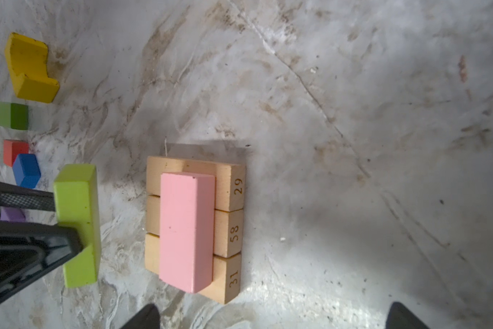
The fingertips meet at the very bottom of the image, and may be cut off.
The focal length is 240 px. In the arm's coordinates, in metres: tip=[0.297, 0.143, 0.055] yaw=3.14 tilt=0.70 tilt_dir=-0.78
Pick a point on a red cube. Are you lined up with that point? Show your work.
Red cube: at (15, 147)
Spot straight below the gripper: (309, 278)
Gap right in the image ≈ -0.375 m
Gap up in the image ≈ 0.086 m
Image right, in the arm's axes = (cos(yaw), sin(yaw)) = (cos(3.14), sin(3.14)) = (-1.000, 0.002)
Image up, in the arm's axes = (-sin(yaw), cos(yaw)) = (-0.002, -1.000)
Move = gap right × image right + gap up × image up = -0.375 × (-1.000, 0.002) + 0.086 × (-0.002, -1.000) = (0.375, -0.087) m
Target = tip + move = (0.297, 0.143) + (0.375, -0.087) = (0.672, 0.056) m
Length of the move = √(0.375² + (-0.087)²) = 0.385 m
Lined up (within 0.02 m)? 0.385 ≥ 0.02, so no
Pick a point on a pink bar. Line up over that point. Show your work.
Pink bar: at (186, 252)
Spot straight below the gripper: (309, 278)
Gap right in the image ≈ -0.058 m
Gap up in the image ≈ 0.013 m
Image right, in the arm's axes = (cos(yaw), sin(yaw)) = (cos(3.14), sin(3.14)) = (-1.000, 0.002)
Image up, in the arm's axes = (-sin(yaw), cos(yaw)) = (-0.002, -1.000)
Move = gap right × image right + gap up × image up = -0.058 × (-1.000, 0.002) + 0.013 × (-0.002, -1.000) = (0.058, -0.013) m
Target = tip + move = (0.297, 0.143) + (0.058, -0.013) = (0.355, 0.130) m
Length of the move = √(0.058² + (-0.013)²) = 0.059 m
Lined up before the move (within 0.02 m)? 0.059 ≥ 0.02, so no
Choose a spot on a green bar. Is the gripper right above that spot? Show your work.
Green bar: at (75, 190)
Spot straight below the gripper: (309, 278)
Gap right in the image ≈ -0.101 m
Gap up in the image ≈ 0.045 m
Image right, in the arm's axes = (cos(yaw), sin(yaw)) = (cos(3.14), sin(3.14)) = (-1.000, 0.002)
Image up, in the arm's axes = (-sin(yaw), cos(yaw)) = (-0.002, -1.000)
Move = gap right × image right + gap up × image up = -0.101 × (-1.000, 0.002) + 0.045 × (-0.002, -1.000) = (0.101, -0.045) m
Target = tip + move = (0.297, 0.143) + (0.101, -0.045) = (0.398, 0.098) m
Length of the move = √(0.101² + (-0.045)²) = 0.111 m
Lined up (within 0.02 m)? 0.111 ≥ 0.02, so no
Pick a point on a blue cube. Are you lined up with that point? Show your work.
Blue cube: at (27, 172)
Spot straight below the gripper: (309, 278)
Gap right in the image ≈ -0.342 m
Gap up in the image ≈ 0.056 m
Image right, in the arm's axes = (cos(yaw), sin(yaw)) = (cos(3.14), sin(3.14)) = (-1.000, 0.002)
Image up, in the arm's axes = (-sin(yaw), cos(yaw)) = (-0.002, -1.000)
Move = gap right × image right + gap up × image up = -0.342 × (-1.000, 0.002) + 0.056 × (-0.002, -1.000) = (0.342, -0.057) m
Target = tip + move = (0.297, 0.143) + (0.342, -0.057) = (0.639, 0.086) m
Length of the move = √(0.342² + (-0.057)²) = 0.347 m
Lined up (within 0.02 m)? 0.347 ≥ 0.02, so no
